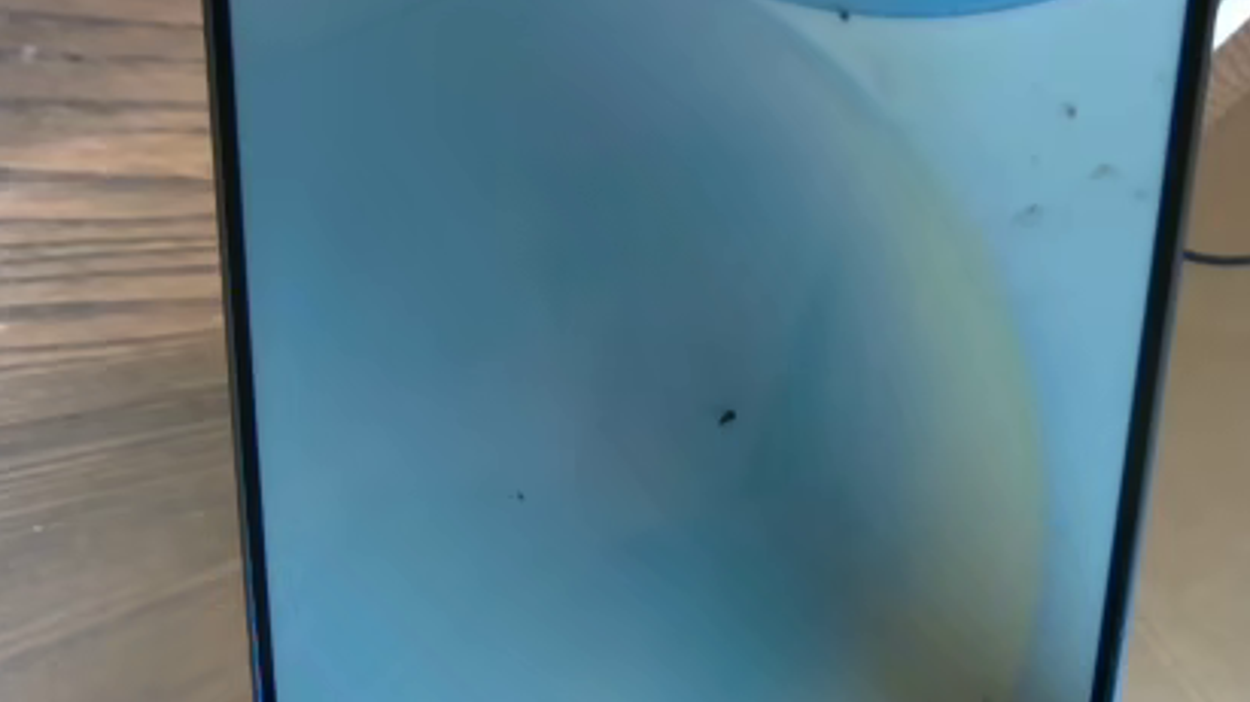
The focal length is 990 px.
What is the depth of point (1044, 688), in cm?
8.3
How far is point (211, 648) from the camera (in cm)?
35.8
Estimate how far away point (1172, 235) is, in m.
0.073
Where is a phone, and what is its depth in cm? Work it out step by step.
Position in the image: (701, 205)
Edge pixels: (244, 483), (1142, 483)
Apparent size = 1142 - 244 = 898 px
Real size ≈ 7.2 cm
Distance = focal length * real size / apparent size = 990 * 7.2 / 898 = 7.9 cm
